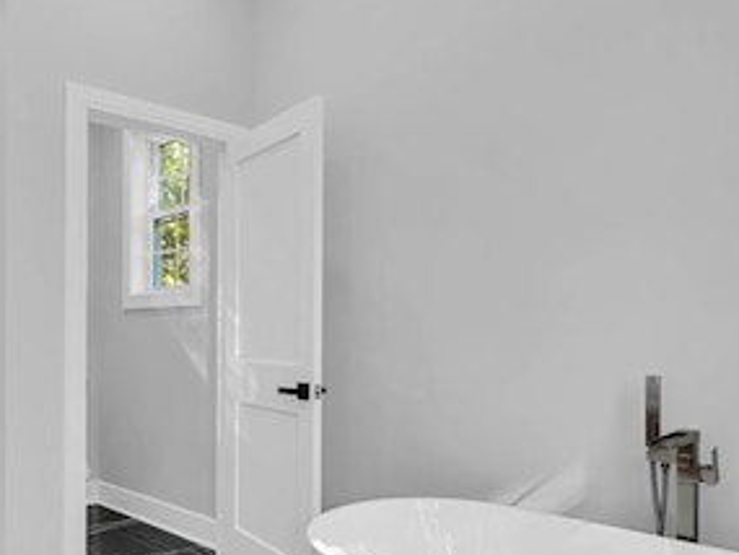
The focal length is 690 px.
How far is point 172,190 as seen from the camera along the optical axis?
13.3ft

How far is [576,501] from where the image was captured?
2.42m

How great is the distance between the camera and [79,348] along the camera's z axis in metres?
2.64

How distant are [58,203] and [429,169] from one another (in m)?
1.50

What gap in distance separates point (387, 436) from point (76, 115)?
1854 millimetres

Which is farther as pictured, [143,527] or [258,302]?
[143,527]

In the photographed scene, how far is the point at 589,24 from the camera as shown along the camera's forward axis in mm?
2534

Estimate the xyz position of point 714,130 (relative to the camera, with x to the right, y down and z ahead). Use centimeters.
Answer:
(98, -42, 228)

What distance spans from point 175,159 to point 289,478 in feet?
7.25

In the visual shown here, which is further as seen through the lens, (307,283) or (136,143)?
(136,143)

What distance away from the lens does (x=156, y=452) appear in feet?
12.7

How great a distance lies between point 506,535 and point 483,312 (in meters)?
0.83

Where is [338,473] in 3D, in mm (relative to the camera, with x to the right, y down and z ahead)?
(-158, 896, 3103)

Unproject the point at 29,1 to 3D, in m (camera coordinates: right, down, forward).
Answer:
(-1.35, -1.09, 2.63)

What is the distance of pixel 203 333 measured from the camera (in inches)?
147

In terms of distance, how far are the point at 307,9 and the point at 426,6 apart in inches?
27.8

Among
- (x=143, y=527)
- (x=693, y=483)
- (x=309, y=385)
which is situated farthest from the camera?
(x=143, y=527)

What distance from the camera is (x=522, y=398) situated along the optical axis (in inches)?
102

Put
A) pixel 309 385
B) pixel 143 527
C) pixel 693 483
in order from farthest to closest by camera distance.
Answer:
pixel 143 527 > pixel 309 385 > pixel 693 483

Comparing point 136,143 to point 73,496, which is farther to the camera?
point 136,143

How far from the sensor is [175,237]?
4.02m

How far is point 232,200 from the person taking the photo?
10.6ft

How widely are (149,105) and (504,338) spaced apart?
5.88ft
